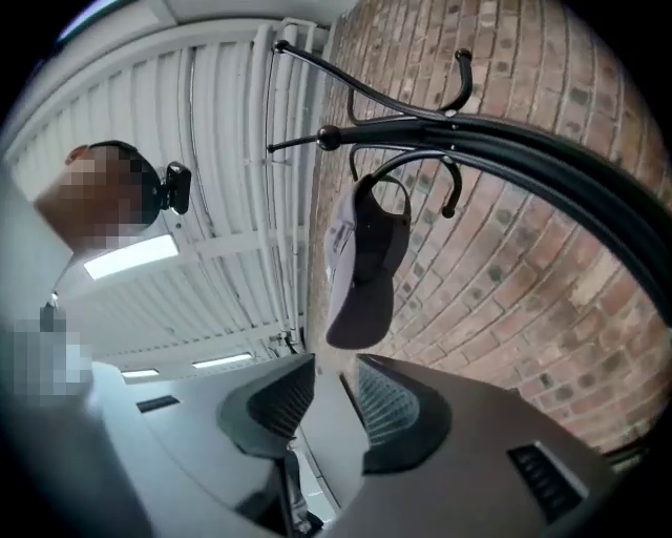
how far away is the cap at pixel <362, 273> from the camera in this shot 24.2 cm or so.
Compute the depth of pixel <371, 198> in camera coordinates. It's about 26.2 cm away.
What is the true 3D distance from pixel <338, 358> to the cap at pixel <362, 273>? Roughly 153.1 cm in a straight line.
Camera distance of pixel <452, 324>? It's 41.4 cm away.
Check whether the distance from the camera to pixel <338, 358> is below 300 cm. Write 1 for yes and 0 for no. 1
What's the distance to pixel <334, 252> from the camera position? I'd estimate 23.7 cm.
